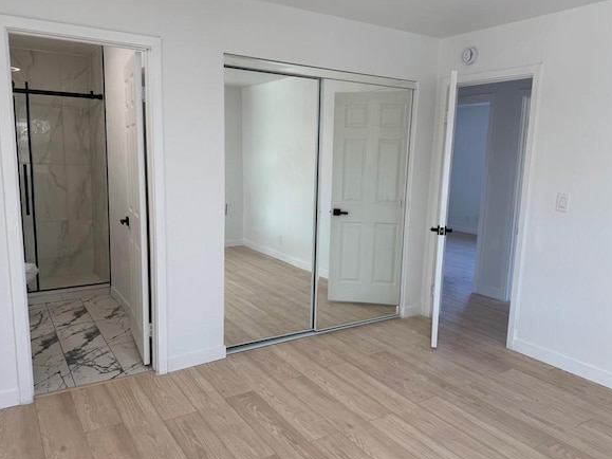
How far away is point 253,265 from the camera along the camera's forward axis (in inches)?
149

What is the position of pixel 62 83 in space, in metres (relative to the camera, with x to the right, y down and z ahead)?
(-2.62, -1.58, 5.04)

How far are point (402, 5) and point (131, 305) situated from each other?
2.93m

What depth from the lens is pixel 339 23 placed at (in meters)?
3.46

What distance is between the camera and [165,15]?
9.10 ft

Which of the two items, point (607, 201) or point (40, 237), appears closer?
point (607, 201)

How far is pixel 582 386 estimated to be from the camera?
10.1 feet

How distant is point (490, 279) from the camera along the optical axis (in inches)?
200

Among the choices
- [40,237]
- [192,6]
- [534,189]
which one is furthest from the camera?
[40,237]

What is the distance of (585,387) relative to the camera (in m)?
3.05

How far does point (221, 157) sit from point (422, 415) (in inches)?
78.9

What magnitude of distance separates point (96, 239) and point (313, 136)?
3.01 meters

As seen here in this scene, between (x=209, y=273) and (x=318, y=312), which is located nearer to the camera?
(x=209, y=273)

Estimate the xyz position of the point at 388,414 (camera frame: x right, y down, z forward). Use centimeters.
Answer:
(47, 105, 266)

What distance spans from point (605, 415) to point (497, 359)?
816mm

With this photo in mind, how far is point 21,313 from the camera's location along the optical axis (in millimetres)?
2568

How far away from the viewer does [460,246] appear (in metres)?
8.13

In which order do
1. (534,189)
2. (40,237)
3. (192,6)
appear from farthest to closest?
(40,237)
(534,189)
(192,6)

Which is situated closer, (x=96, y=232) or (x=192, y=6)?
(x=192, y=6)

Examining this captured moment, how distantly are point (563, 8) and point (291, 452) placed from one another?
3.21 meters

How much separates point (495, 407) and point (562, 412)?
0.38 meters

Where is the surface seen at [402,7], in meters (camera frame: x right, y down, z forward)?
(0.65, -1.49, 3.19)

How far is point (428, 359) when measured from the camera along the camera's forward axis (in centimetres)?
342
